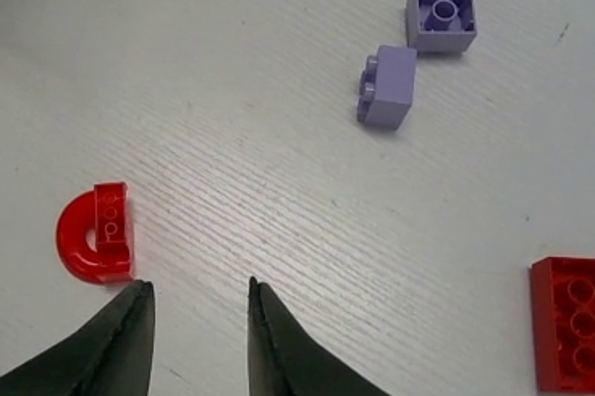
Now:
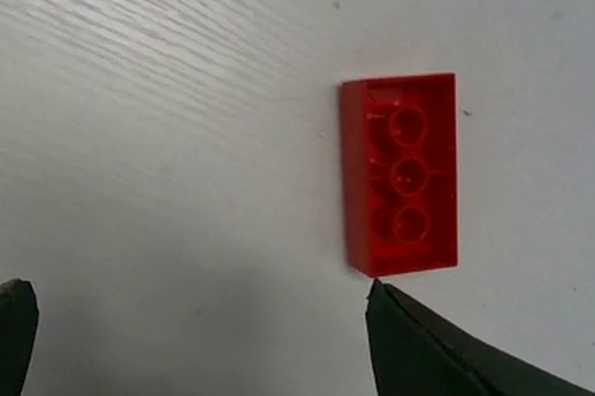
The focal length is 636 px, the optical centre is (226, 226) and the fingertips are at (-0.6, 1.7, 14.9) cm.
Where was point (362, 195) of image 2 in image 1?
[547, 336]
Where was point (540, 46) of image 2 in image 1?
out of view
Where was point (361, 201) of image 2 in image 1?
[546, 340]
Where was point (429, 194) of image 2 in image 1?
out of view
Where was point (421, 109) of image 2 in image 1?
[589, 280]
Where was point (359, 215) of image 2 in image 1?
[545, 350]
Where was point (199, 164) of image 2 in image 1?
[433, 307]
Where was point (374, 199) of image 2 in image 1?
[556, 340]
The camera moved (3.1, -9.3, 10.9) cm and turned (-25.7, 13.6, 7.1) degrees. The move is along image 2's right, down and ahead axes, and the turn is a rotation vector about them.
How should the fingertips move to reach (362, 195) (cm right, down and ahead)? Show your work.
In image 1: (547, 336)
Lens distortion: small
With the camera's turn undone = (547, 336) rotated by (25.7, -13.6, -7.1) degrees = (374, 17)
Disparity in y = 17 - 195 = -178 px
Pixels from centre = 17 - 226 = -209 px
Depth = (focal length * move down - pixels from centre * move ahead) / disparity = (636 * (-9.3) - (-209) * 10.9) / (-178) = (-5914.8 - (-2278.1)) / (-178) = -3636.7 / (-178) = 20.4 cm
Right of the camera = (x - centre x) * depth / focal length = (362 - 226) * 20.4 / 636 = 4.4 cm
Down from the camera = (y - centre y) * depth / focal length = (195 - 226) * 20.4 / 636 = -1.0 cm
Offset = (right, down, depth) - fingertips = (4.4, -1.0, 20.4) - (-0.6, 1.7, 14.9) = (5.0, -2.7, 5.5) cm
Would the fingertips close on that exact spot? no
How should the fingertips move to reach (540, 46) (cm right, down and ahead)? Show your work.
In image 1: out of view, so can't triangulate
Depth ~ 22.7 cm
Right of the camera = (x - centre x) * depth / focal length = (540 - 226) * 22.7 / 636 = 11.2 cm
Down from the camera = (y - centre y) * depth / focal length = (46 - 226) * 22.7 / 636 = -6.4 cm
Offset = (right, down, depth) - fingertips = (11.2, -6.4, 22.7) - (-0.6, 1.7, 14.9) = (11.8, -8.1, 7.8) cm
Would the fingertips close on that exact spot? no
